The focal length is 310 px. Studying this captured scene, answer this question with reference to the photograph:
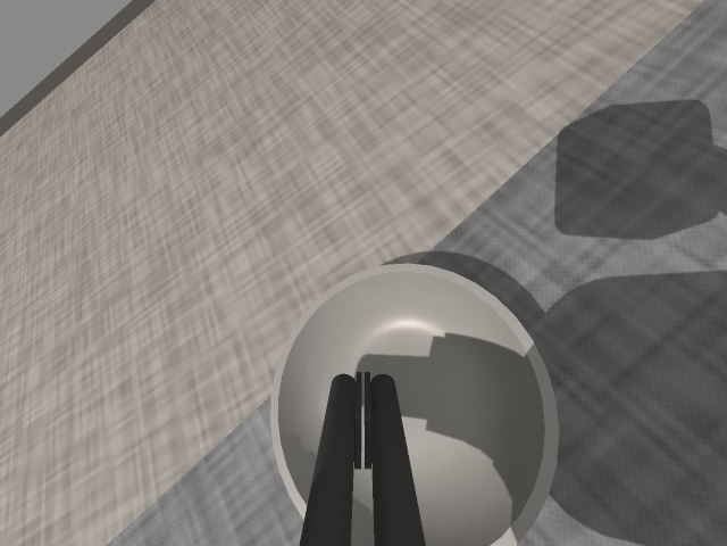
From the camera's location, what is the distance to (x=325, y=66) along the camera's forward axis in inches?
7.60

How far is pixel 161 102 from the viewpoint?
0.827 feet

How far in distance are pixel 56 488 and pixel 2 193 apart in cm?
30.7

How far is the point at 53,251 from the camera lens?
0.23 meters

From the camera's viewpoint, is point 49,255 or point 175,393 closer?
point 175,393

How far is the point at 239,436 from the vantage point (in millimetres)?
130

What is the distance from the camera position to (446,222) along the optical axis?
0.425 ft

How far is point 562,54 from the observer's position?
5.39 inches

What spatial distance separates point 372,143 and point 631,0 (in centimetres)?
12.4

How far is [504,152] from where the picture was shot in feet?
0.43

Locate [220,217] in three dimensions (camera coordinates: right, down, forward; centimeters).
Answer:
(-8.2, -3.2, 18.0)

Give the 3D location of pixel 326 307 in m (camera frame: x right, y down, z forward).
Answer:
(-0.013, 0.013, 0.114)

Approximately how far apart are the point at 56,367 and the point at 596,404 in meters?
0.27

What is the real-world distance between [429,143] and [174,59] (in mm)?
261

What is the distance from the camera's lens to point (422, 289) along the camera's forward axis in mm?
108

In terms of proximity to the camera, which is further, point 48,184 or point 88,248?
point 48,184

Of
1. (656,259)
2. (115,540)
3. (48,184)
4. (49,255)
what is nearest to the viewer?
(656,259)
